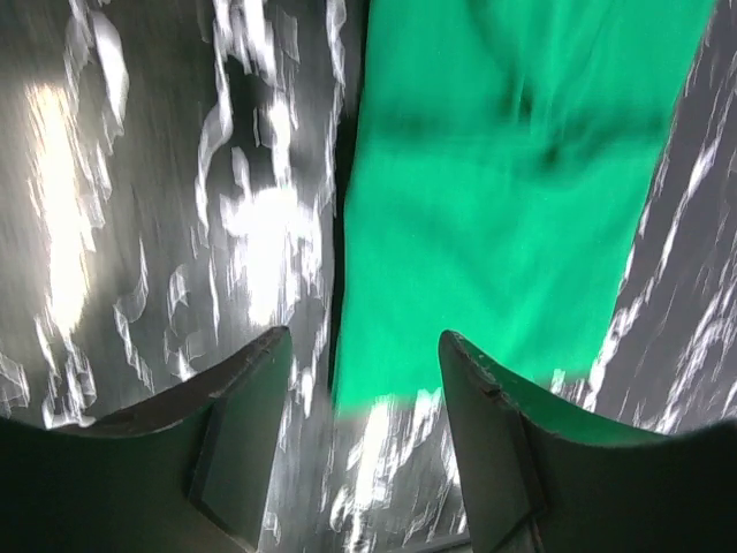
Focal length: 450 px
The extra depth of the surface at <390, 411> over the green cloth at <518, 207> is 0.073m.
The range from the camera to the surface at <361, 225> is 0.232m.
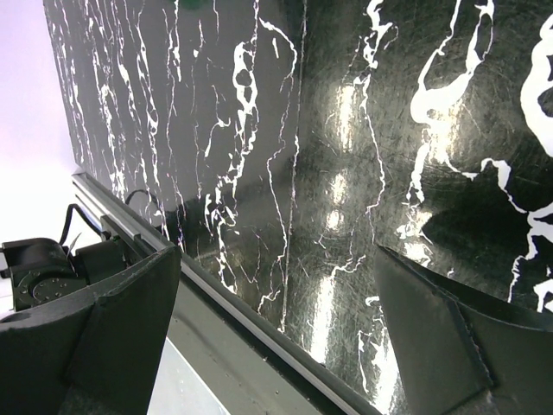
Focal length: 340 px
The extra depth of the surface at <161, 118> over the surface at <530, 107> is 0.214m.
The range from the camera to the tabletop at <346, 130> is 0.173m.
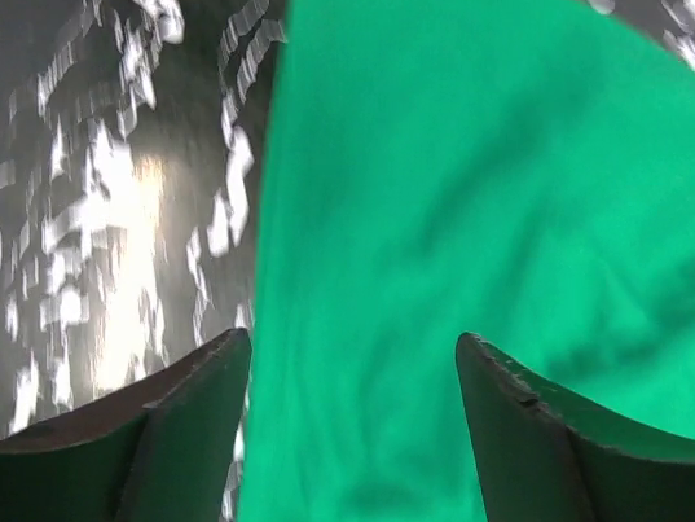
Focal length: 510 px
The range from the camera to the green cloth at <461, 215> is 0.253m.
